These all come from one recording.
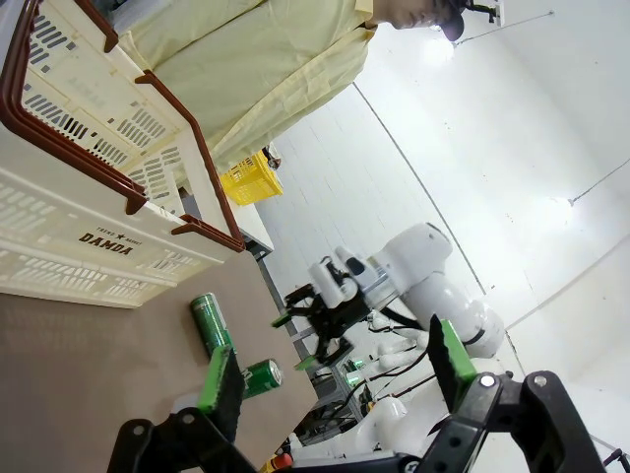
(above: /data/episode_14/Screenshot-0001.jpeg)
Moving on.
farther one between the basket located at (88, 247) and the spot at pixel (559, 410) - The basket located at (88, 247).
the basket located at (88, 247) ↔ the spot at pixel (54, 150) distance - 5.6 inches.
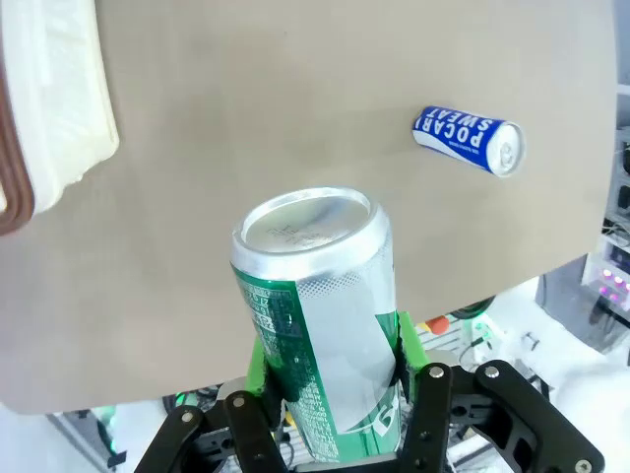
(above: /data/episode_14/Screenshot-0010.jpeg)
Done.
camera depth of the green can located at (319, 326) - 4.0 inches.
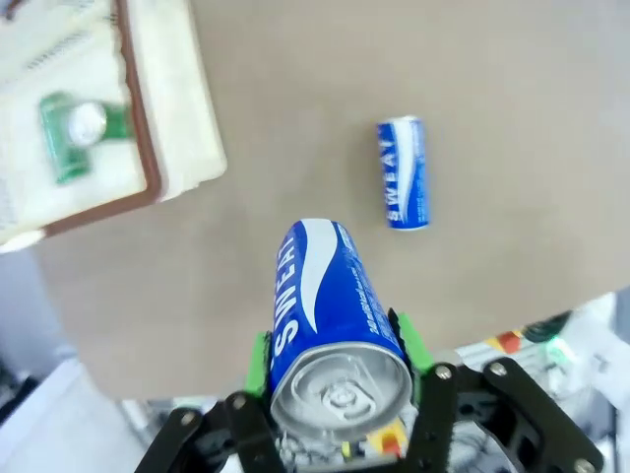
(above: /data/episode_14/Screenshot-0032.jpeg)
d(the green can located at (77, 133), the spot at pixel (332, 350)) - 13.5 inches.
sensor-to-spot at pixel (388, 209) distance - 16.6 inches.
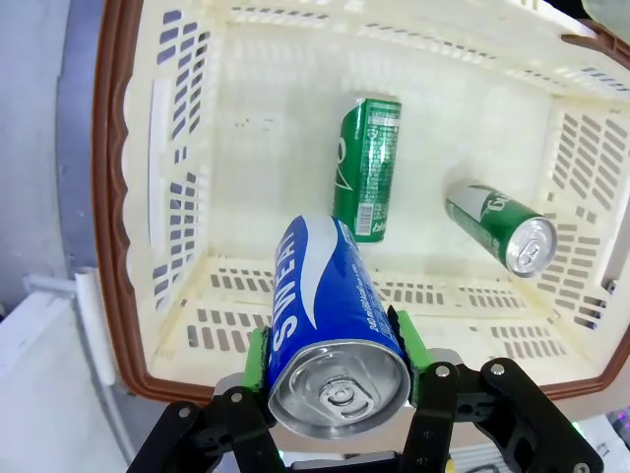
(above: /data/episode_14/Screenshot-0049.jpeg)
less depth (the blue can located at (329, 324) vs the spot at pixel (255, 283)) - The blue can located at (329, 324).
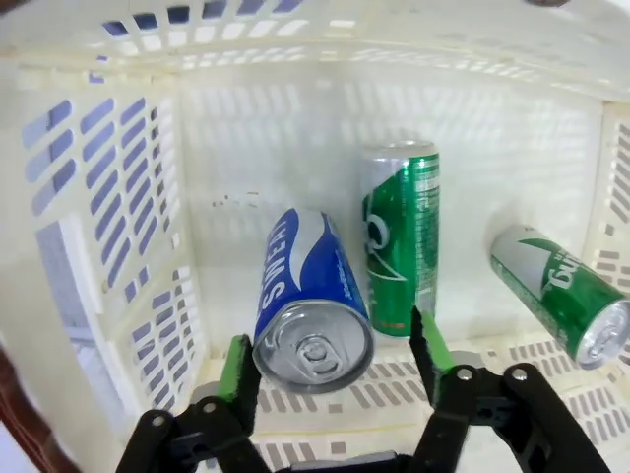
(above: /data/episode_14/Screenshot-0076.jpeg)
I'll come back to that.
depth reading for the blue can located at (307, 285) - 5.8 inches.
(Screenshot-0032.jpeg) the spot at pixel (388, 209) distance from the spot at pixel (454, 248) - 5.1 inches.
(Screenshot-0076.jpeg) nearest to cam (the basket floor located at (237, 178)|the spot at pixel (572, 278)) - The spot at pixel (572, 278).
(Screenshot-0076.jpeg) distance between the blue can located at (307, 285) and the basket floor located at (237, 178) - 5.2 inches.
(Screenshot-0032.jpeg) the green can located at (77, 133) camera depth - 11.7 inches.
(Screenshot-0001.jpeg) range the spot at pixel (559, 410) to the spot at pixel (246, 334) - 34.0 inches.
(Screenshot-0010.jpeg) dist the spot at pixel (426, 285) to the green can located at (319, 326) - 16.7 inches.
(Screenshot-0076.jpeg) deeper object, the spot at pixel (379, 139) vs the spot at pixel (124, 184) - The spot at pixel (379, 139).
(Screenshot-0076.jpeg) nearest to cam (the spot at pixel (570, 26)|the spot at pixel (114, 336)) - The spot at pixel (570, 26).
